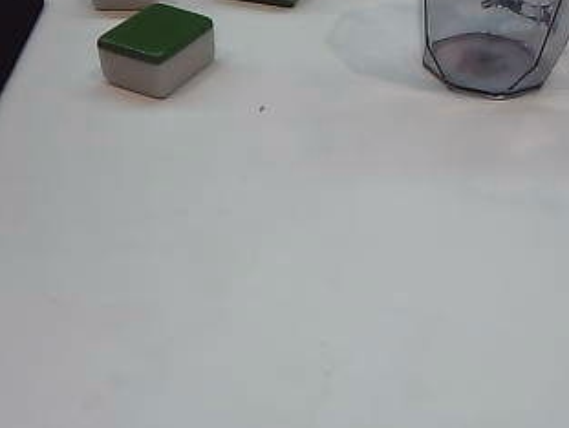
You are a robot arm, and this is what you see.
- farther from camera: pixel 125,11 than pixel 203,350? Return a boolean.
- True
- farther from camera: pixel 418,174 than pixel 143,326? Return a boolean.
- True
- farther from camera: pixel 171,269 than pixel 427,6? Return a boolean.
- False
